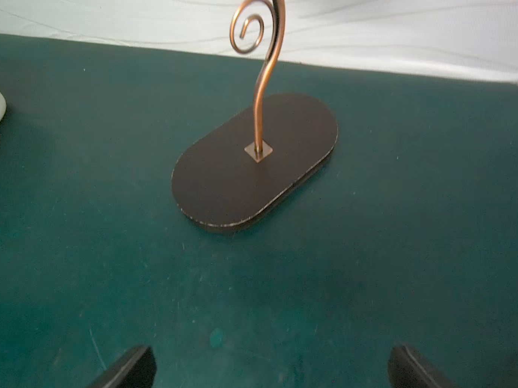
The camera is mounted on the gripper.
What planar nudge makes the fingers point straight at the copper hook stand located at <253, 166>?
Left by 1.5 cm; up by 0.5 cm
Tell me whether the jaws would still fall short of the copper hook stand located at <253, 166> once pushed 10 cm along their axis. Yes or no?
Yes
